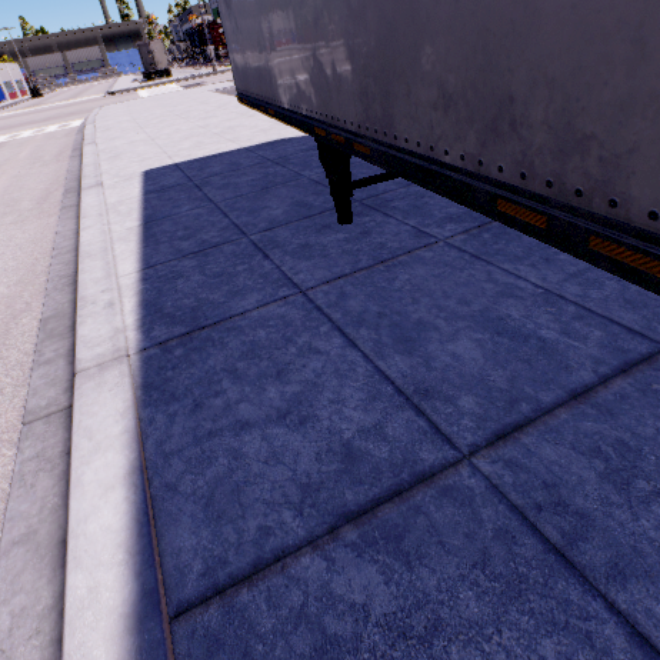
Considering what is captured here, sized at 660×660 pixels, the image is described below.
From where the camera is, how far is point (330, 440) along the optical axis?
7.07 feet

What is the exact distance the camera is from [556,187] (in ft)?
4.78

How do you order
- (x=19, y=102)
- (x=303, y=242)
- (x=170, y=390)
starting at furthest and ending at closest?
(x=19, y=102)
(x=303, y=242)
(x=170, y=390)

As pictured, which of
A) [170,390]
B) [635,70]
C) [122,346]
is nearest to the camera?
[635,70]

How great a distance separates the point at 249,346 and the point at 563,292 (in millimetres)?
1970

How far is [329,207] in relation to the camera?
15.4ft

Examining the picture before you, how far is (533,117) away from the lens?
1.44m

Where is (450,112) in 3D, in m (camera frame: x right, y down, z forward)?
(0.50, -0.91, 1.83)

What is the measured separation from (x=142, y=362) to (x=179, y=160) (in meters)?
6.16

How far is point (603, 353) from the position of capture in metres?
2.37

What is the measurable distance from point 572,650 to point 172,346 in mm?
2453

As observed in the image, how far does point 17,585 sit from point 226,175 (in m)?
5.63

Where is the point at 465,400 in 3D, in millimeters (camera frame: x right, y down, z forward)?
(637, 322, 2243)

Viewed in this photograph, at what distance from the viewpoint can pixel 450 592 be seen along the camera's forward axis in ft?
5.19

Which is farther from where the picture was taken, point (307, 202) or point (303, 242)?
point (307, 202)

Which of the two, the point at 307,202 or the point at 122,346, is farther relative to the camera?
the point at 307,202

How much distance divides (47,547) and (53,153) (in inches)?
553

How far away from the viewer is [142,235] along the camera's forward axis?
4.86m

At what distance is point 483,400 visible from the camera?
2.23 m

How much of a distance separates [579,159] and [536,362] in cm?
128

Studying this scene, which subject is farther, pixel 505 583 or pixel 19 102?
pixel 19 102

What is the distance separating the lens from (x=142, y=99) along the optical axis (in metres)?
22.3

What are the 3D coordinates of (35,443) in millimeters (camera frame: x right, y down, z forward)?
(-1733, 651, 2697)
